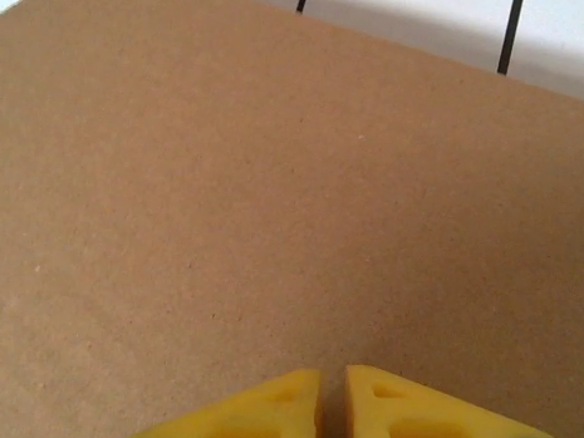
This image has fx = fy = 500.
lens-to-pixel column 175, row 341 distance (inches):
4.8
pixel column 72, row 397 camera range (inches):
4.8
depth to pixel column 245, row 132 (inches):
5.9
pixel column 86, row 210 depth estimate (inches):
5.9
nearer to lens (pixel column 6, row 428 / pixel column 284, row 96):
pixel column 6, row 428
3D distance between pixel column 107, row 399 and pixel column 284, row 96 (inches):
3.8
